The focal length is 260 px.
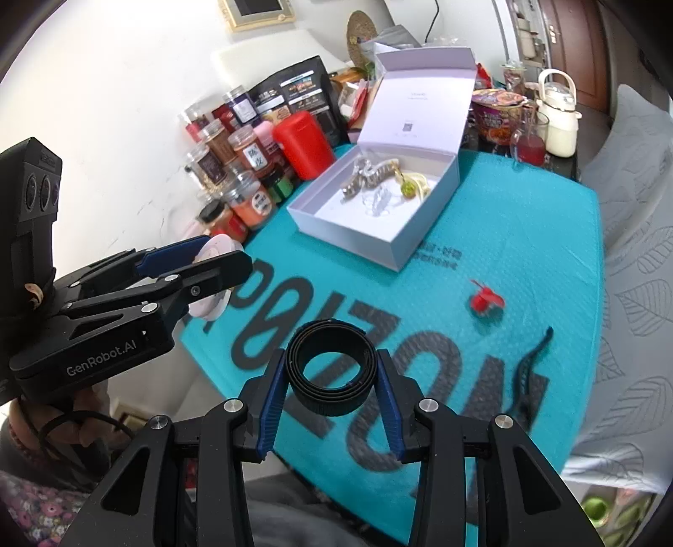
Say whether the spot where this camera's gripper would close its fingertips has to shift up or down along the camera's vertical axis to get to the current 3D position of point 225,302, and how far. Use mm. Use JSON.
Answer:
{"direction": "up", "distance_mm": 27}

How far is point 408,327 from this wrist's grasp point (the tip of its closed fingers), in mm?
195

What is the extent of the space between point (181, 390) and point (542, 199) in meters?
1.109

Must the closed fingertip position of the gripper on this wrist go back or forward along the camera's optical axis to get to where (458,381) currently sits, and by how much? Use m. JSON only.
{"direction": "forward", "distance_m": 0.113}

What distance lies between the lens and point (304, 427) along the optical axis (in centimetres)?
27.2

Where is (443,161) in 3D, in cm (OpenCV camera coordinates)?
(19.5, -21.9, 38.3)

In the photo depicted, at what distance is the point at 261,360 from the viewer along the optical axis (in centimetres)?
35.1

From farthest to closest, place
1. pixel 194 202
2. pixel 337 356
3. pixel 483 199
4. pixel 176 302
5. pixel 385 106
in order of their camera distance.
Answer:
pixel 194 202
pixel 385 106
pixel 483 199
pixel 337 356
pixel 176 302

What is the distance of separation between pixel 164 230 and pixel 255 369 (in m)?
0.469

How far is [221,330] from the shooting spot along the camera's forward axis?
416 mm

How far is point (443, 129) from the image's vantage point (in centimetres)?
36.4

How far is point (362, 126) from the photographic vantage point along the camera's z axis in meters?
0.523

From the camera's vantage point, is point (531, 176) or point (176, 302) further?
point (531, 176)

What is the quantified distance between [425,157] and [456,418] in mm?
455

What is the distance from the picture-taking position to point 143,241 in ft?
1.733

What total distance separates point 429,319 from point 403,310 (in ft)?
0.118

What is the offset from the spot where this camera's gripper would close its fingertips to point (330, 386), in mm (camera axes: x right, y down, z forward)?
(-1, 83, 166)

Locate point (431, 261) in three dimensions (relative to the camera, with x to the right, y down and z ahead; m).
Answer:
(0.138, -0.035, 0.337)

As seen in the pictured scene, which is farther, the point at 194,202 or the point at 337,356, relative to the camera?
the point at 194,202

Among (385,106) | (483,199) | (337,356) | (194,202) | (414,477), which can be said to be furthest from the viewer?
(194,202)

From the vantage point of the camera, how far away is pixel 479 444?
0.059 meters

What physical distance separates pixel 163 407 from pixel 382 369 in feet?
3.183

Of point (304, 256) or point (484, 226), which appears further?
point (304, 256)

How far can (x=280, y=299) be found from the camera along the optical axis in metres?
0.405

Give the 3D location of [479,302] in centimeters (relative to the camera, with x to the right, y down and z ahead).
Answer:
(17.0, 1.7, 26.1)

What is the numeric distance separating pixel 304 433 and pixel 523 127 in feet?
1.913

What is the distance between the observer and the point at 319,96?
498mm
